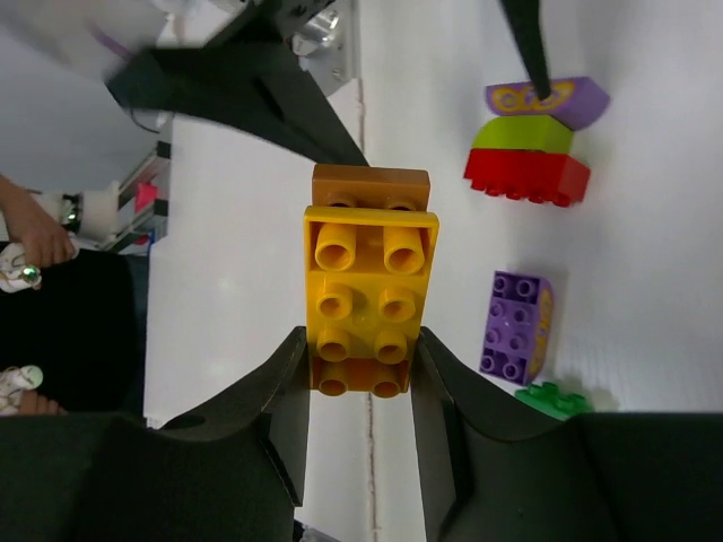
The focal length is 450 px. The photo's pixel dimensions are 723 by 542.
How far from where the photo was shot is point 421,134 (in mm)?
348

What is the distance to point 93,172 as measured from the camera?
4.737 ft

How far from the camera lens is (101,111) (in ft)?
4.101

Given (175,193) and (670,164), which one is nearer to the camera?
(670,164)

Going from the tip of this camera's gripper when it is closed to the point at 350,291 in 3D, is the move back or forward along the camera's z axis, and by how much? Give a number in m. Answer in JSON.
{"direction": "back", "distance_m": 0.035}

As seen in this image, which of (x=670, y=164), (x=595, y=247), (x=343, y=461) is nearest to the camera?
(x=670, y=164)

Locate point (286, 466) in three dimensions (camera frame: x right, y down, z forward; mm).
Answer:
(-17, 40, 92)

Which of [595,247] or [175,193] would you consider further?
[175,193]

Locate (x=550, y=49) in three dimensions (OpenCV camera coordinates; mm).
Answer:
(112, -141, 273)

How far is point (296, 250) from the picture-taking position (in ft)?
1.514

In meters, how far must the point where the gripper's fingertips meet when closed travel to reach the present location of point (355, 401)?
0.241

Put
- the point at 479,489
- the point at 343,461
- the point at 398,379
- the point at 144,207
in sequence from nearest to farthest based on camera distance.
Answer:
the point at 479,489
the point at 398,379
the point at 343,461
the point at 144,207

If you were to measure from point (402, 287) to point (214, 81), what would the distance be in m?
0.096

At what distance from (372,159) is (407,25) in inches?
4.51

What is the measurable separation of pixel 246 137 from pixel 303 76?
409 millimetres

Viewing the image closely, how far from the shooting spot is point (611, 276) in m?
0.237

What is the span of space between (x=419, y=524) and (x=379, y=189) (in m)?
0.285

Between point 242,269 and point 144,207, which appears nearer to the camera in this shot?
point 242,269

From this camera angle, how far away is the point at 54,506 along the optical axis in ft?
0.100

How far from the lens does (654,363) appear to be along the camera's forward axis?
218 millimetres

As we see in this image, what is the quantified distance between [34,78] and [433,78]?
1.209 metres

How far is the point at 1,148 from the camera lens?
4.100 ft

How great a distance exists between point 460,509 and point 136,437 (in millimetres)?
54

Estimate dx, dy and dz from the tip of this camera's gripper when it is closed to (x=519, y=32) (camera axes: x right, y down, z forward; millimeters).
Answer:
(55, -108, 6)

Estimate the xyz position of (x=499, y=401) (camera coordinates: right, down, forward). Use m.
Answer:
(0.025, 0.024, 0.086)

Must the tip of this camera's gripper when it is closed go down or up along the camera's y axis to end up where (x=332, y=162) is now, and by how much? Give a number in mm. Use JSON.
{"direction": "up", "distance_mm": 71}

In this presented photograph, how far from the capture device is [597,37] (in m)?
0.252
